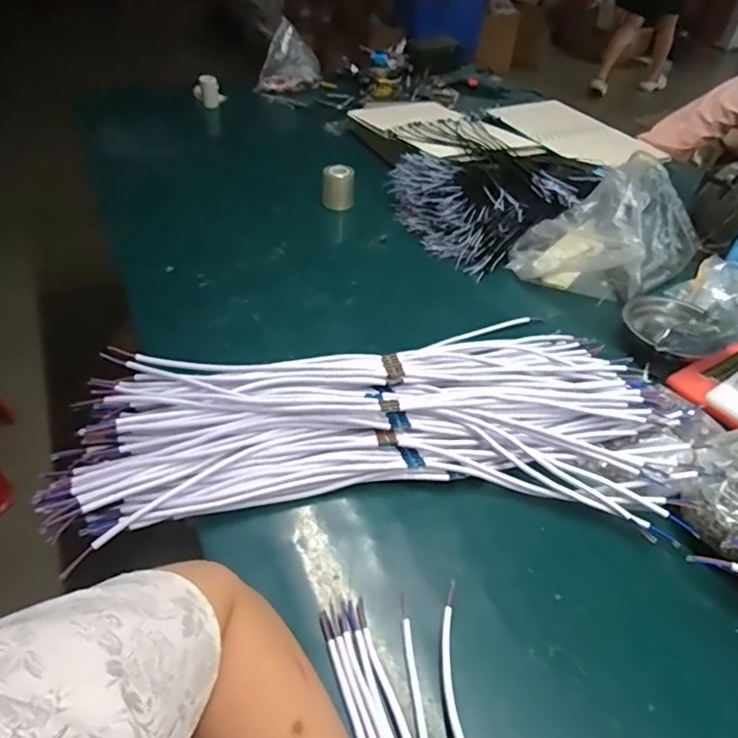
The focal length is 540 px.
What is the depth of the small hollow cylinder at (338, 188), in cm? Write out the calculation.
Edge pixels: (338, 164), (338, 212)
Actual size: about 9.0 cm
Apparent size = 212 - 164 = 48 px
Depth = focal length * actual size / apparent size = 540 * 9.0 / 48 = 101.2 cm
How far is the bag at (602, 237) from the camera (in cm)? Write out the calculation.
Edge pixels: (518, 278), (667, 170)
Actual size: about 29.2 cm
Apparent size = sqrt((667 - 518)^2 + (278 - 170)^2) = 184 px
Depth = focal length * actual size / apparent size = 540 * 29.2 / 184 = 85.7 cm
